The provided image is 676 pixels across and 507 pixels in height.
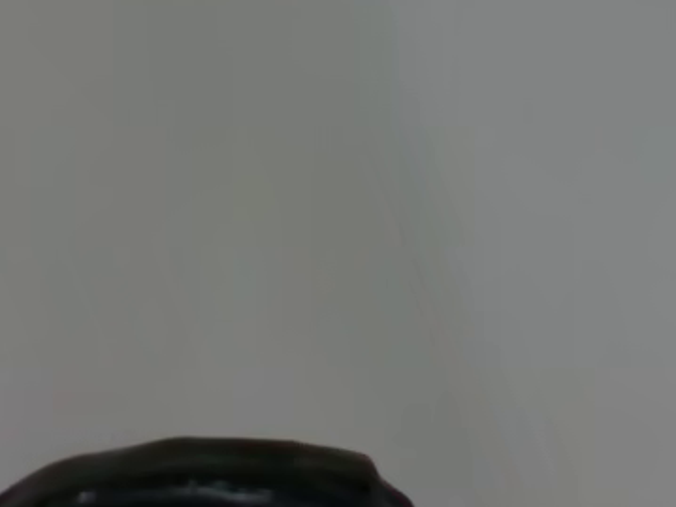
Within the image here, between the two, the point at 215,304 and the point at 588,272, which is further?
the point at 215,304

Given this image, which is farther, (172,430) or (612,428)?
(172,430)

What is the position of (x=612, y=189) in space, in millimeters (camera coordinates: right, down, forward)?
(95, -22, 405)

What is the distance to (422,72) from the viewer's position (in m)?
0.421

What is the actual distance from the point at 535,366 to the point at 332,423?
9.1cm

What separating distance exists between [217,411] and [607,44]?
0.746ft

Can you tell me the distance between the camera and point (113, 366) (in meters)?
0.515

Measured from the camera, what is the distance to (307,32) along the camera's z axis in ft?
1.427

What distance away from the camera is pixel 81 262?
0.506 m

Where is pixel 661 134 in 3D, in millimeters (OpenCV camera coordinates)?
(107, -40, 391)

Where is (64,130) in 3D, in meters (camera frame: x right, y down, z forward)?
(-0.119, -0.054, 0.490)

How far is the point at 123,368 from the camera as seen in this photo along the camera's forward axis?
20.21 inches

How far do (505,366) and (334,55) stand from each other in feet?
0.442

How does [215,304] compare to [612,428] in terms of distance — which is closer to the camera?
[612,428]

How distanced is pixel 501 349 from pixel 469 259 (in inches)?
1.44

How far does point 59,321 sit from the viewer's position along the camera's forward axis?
0.521 m

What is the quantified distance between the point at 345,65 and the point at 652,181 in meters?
0.119

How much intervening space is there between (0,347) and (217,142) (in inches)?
6.41

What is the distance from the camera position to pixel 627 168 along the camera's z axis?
15.77 inches

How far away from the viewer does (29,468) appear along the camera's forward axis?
1.807ft

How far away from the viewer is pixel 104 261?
1.645 feet
